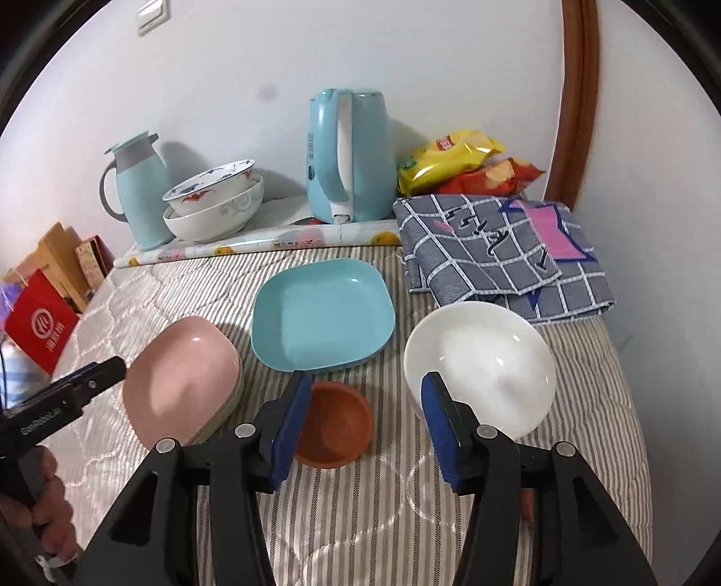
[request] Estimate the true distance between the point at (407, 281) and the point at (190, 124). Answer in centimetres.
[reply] 53.1
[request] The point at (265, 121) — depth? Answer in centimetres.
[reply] 40.7
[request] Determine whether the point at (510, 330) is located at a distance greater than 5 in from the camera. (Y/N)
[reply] Y.
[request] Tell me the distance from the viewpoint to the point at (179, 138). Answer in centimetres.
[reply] 40.4
